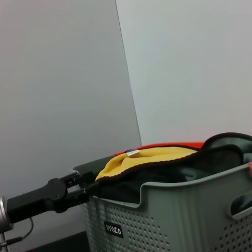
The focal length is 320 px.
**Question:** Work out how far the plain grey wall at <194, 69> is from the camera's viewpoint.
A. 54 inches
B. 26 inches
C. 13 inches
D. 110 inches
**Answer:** B. 26 inches

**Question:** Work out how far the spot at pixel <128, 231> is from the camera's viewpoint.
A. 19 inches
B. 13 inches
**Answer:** A. 19 inches

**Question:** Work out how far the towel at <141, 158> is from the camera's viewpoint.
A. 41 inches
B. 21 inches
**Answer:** B. 21 inches

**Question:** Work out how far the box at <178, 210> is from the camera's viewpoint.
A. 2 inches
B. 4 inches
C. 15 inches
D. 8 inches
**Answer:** C. 15 inches

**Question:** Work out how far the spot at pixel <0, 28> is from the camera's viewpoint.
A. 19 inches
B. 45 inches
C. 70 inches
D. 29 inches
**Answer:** D. 29 inches

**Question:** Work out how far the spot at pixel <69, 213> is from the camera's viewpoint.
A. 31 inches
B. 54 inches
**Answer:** A. 31 inches

